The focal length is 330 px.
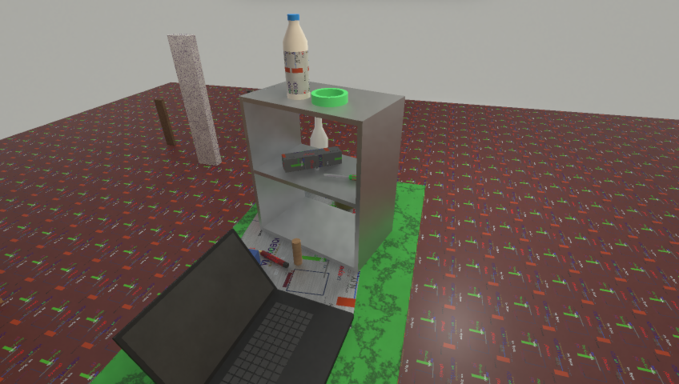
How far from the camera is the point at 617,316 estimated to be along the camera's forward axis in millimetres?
1794

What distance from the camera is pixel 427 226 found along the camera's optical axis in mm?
2474

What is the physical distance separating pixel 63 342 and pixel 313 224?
1.519 meters

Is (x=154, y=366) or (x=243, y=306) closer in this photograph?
(x=154, y=366)

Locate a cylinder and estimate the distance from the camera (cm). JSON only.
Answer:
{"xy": [297, 251], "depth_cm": 100.9}

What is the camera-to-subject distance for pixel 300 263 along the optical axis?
3.407 feet

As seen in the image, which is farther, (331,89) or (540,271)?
(540,271)

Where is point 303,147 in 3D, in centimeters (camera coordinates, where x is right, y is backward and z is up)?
(-13.1, -120.6, 16.0)

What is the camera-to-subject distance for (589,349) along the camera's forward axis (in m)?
1.633

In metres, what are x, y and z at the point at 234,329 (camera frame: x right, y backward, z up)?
(-0.252, -0.802, -0.329)

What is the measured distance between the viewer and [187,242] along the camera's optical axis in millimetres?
2341

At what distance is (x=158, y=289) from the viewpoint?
1.975 metres

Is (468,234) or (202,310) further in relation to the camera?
(468,234)

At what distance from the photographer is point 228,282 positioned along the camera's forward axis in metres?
0.826

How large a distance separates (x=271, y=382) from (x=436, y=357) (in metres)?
1.142

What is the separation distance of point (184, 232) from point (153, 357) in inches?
76.48

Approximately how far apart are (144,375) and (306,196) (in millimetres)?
804

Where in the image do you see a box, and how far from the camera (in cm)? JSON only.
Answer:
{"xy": [311, 158], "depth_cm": 104.9}

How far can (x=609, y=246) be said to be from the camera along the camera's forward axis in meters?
2.273

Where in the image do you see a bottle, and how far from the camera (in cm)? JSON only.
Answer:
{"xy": [296, 60], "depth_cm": 86.0}

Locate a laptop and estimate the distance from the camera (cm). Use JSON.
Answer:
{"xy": [234, 326], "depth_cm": 80.3}
